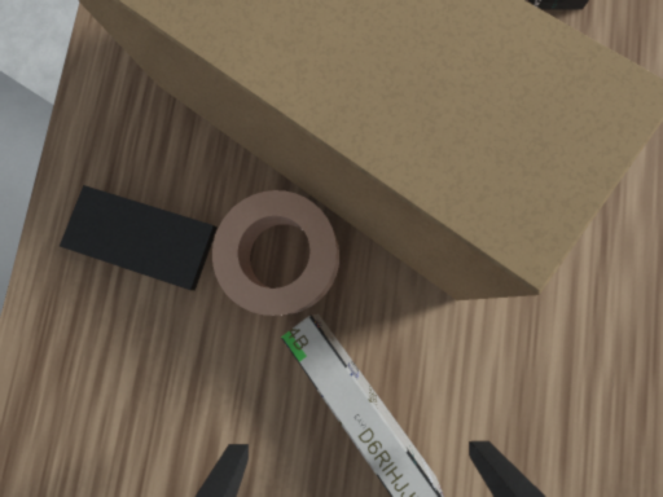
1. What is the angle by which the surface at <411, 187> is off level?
0°
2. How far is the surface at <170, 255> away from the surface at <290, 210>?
6 cm
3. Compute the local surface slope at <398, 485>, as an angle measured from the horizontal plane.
0°
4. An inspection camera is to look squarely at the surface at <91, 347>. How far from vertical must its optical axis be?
0°
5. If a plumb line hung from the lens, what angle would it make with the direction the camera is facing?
10°
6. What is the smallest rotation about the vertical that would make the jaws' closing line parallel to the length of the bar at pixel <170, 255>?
18°
